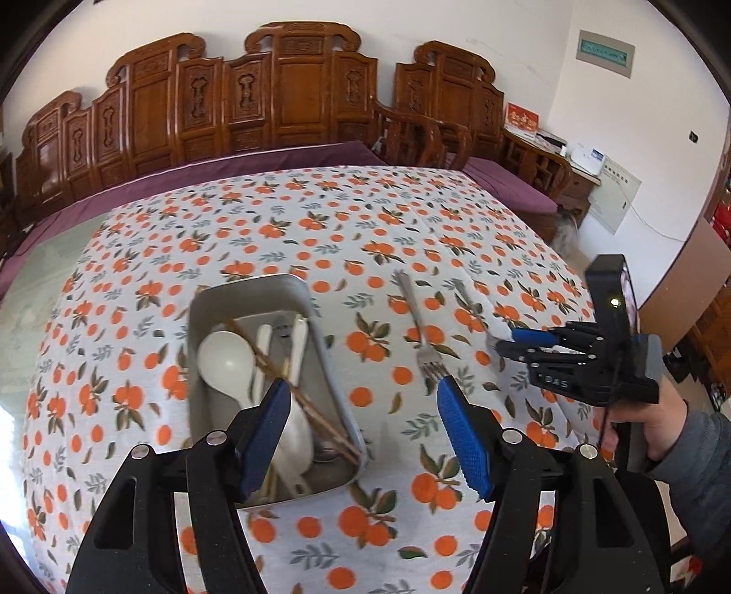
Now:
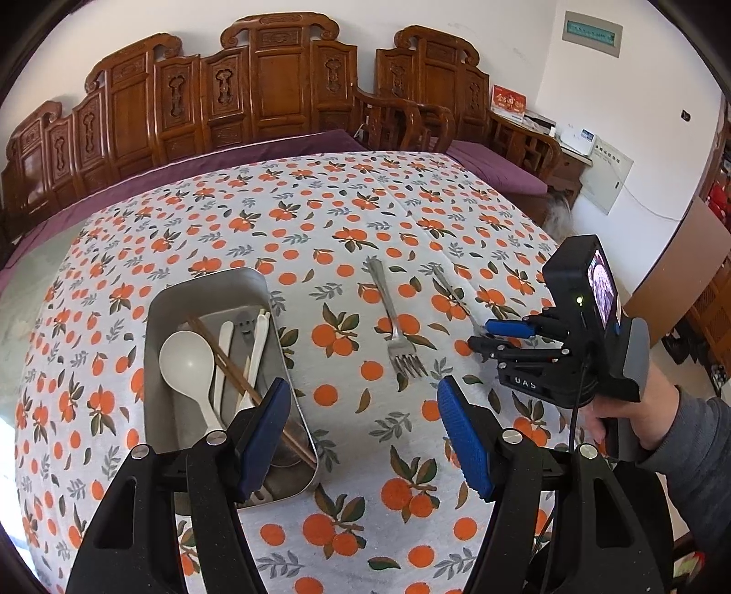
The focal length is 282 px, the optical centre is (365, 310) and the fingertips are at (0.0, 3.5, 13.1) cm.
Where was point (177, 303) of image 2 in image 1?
[215, 305]
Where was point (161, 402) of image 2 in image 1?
[199, 399]
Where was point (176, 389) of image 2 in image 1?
[214, 387]
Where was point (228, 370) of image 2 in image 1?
[268, 371]
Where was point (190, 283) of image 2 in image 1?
[229, 286]
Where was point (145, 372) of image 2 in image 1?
[178, 370]
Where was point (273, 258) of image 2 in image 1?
[306, 266]
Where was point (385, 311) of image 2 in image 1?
[413, 321]
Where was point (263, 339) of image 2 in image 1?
[302, 343]
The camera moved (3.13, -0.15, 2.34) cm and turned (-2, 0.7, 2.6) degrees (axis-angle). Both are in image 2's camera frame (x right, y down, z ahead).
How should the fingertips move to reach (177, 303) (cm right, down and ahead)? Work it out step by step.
In image 1: (215, 305)
Lens distortion: too large to triangulate
Depth ≈ 24.2 cm
Right of the camera ≈ -19.2 cm
Down from the camera ≈ -0.7 cm
Offset = (right, down, depth) - fingertips = (-19.2, -0.7, 24.2) - (0.0, 3.5, 13.1) = (-19.2, -4.2, 11.1) cm
Between the fingers? no
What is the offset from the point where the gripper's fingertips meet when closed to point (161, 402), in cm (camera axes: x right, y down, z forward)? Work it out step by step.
In image 1: (199, 399)
Lens distortion: too large to triangulate
Depth ≈ 18.4 cm
Right of the camera ≈ -17.4 cm
Down from the camera ≈ 7.8 cm
Offset = (right, down, depth) - fingertips = (-17.4, 7.8, 18.4) - (0.0, 3.5, 13.1) = (-17.4, 4.3, 5.3) cm
Between the fingers? no
